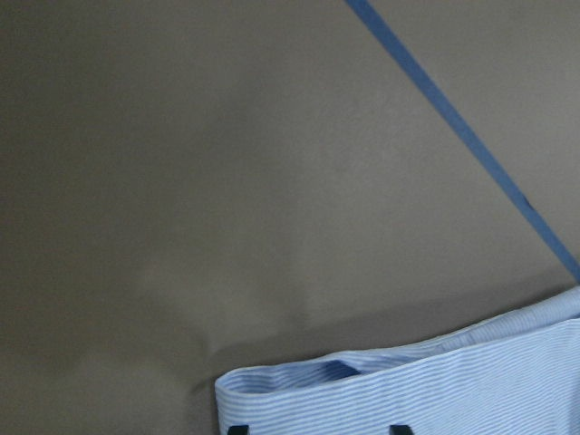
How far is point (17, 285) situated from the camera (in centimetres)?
14.4

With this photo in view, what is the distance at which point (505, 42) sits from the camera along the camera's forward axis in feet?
0.811

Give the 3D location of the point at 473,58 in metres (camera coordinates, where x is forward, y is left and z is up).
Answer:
(0.235, -0.102, 0.090)

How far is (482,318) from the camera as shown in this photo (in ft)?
0.809

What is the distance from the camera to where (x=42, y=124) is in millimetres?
146

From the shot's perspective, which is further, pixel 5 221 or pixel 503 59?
pixel 503 59

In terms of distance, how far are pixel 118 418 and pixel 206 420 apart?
3.5 cm

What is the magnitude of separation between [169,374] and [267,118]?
11.4 cm

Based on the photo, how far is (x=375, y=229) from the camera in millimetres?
211

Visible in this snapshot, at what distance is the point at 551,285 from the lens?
0.270 m

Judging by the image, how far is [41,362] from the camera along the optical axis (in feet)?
0.486

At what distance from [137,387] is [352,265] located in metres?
0.108

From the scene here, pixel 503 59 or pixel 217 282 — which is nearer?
pixel 217 282

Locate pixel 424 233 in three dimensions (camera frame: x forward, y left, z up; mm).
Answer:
(225, -72, -7)

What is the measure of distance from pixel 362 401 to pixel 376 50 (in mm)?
164

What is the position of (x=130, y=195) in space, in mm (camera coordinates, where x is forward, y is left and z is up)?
(159, 60, 9)

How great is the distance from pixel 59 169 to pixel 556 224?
0.918 ft

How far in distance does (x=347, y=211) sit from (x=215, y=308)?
7.7 centimetres

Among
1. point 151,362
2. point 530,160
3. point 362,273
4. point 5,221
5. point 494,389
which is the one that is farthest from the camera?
point 530,160

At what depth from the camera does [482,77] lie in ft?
0.785

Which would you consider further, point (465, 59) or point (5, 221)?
point (465, 59)

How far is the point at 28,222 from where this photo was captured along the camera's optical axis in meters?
0.145

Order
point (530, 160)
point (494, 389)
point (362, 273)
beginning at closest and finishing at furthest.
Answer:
point (362, 273), point (494, 389), point (530, 160)
